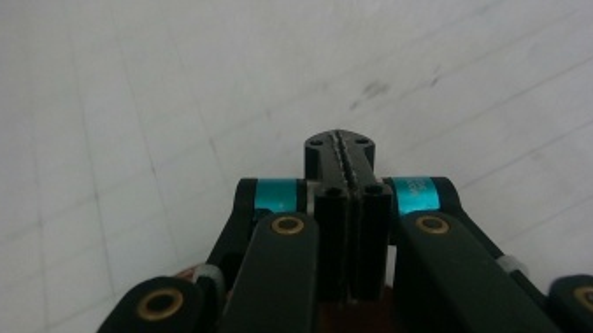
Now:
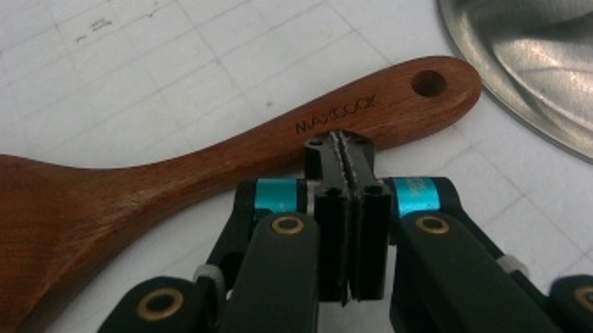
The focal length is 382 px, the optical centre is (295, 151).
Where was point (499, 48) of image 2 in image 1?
out of view
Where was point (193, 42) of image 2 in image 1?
[501, 128]
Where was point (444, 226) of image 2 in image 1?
on the gripper
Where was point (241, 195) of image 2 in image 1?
on the gripper
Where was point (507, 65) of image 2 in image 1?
out of view
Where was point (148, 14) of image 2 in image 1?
[431, 84]
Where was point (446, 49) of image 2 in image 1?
out of view
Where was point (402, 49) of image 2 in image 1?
out of view
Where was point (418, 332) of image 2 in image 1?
on the gripper
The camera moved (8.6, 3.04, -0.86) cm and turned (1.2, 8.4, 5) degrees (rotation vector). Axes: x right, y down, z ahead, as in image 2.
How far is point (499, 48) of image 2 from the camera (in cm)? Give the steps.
Match in image 1: out of view, so can't triangulate
Estimated depth ≈ 12.7 cm
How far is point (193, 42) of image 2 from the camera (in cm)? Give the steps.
Match in image 1: (501, 128)
Lens distortion: small
Without the rotation = (501, 128) rotated by (-1.2, -8.4, -5) degrees = (431, 123)
Parallax in x = 431 - 193 = 238 px
Pixels from centre = 431 - 295 = 136 px
Depth = (focal length × move right - pixels from centre × move ahead) / parallax = (382 × 8.6 - 136 × (-0.86)) / 238 = (3285.2 - (-116.96)) / 238 = 3402.16 / 238 = 14.3 cm
